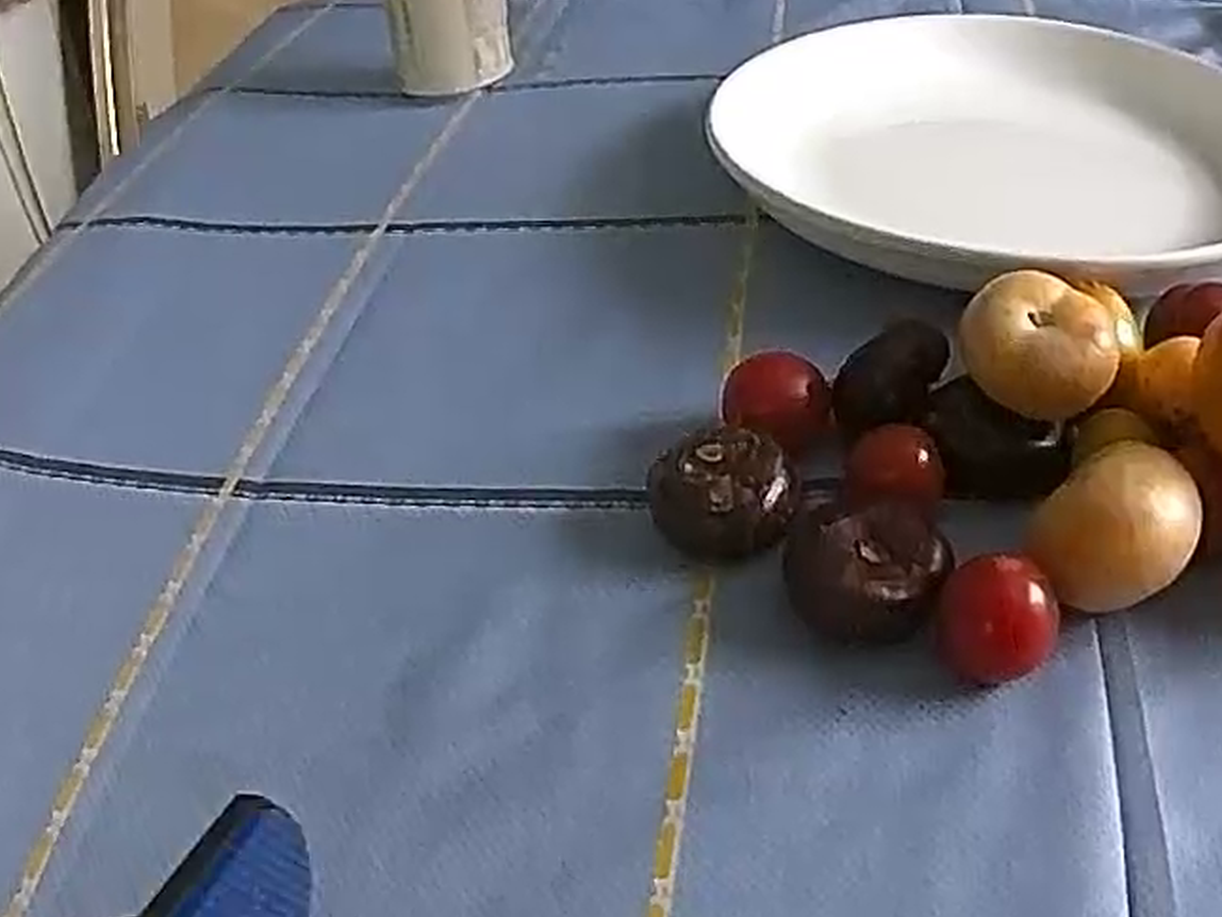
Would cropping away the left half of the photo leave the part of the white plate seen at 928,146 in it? yes
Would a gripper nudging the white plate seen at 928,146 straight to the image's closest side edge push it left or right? right
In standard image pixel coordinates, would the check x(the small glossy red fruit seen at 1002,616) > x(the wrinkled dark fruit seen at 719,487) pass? yes
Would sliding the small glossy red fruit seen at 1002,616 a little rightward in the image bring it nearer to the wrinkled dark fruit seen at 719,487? no
